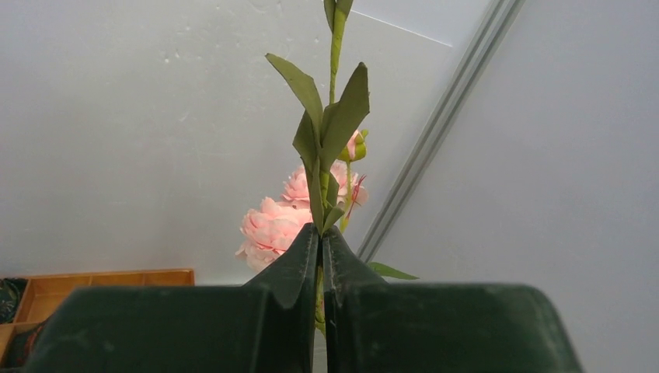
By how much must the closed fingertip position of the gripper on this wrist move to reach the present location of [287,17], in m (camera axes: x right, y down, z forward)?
(-0.047, -0.242, 0.283)

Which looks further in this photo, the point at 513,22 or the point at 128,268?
the point at 128,268

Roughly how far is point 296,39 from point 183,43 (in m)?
0.145

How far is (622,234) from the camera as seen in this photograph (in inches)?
14.83

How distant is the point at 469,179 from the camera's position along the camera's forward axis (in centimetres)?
56.6

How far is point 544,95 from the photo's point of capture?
46.5 cm

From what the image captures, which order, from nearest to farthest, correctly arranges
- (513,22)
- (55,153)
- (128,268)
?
(55,153) → (513,22) → (128,268)

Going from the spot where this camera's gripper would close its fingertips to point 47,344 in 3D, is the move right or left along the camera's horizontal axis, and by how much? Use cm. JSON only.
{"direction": "left", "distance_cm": 2.3}

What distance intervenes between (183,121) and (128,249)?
273mm

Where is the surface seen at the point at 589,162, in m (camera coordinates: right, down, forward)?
(0.326, -0.034, 0.410)

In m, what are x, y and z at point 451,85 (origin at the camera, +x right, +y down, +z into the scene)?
(0.217, -0.181, 0.579)

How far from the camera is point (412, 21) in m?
0.491

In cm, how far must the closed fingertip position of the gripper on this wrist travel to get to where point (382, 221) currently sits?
60.5

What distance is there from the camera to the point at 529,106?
48.2cm

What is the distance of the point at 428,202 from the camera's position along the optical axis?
647 mm

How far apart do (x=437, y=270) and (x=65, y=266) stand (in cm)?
64.9

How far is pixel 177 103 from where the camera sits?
45.7 centimetres

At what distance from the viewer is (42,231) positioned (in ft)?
1.678

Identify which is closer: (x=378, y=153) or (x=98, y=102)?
(x=98, y=102)

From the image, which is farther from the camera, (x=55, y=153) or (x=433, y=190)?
(x=433, y=190)

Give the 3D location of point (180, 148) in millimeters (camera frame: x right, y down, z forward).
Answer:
(-216, -63, 501)

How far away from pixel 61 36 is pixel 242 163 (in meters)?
0.273

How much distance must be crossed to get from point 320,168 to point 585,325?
0.452m

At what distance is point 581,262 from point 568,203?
7.3 cm

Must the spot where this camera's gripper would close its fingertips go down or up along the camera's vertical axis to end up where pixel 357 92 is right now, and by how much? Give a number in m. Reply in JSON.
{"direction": "up", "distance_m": 0.054}

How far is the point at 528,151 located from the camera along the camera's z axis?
47.9cm

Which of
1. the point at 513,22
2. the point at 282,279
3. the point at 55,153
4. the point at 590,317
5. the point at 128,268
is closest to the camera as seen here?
the point at 282,279
